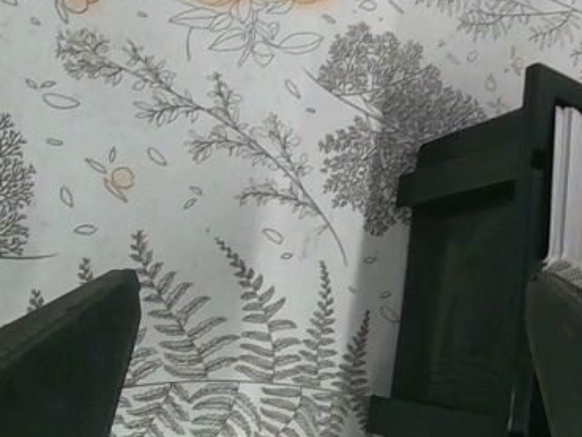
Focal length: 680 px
what is distance of the spot at pixel 447,193 to the camera
(A) 0.171 meters (B) 0.249 meters

B

Judging by depth only, is the spot at pixel 267,139 nearer to the viewer than the spot at pixel 0,32?
(A) No (B) Yes

A

Tell me which of the spot at pixel 32,246 and the spot at pixel 355,109 sits nearer to the lens.
(A) the spot at pixel 32,246 (B) the spot at pixel 355,109

A

which is nearer, the spot at pixel 565,229 or the spot at pixel 183,11
(A) the spot at pixel 565,229 (B) the spot at pixel 183,11

A

Straight-line distance, the spot at pixel 267,139 to the spot at pixel 565,229?
(A) 0.026 meters (B) 0.114 meters (C) 0.054 meters

B

Distance, the spot at pixel 32,246 to the spot at pixel 355,109?
(A) 0.055 meters (B) 0.135 meters (C) 0.035 meters (D) 0.086 meters

B

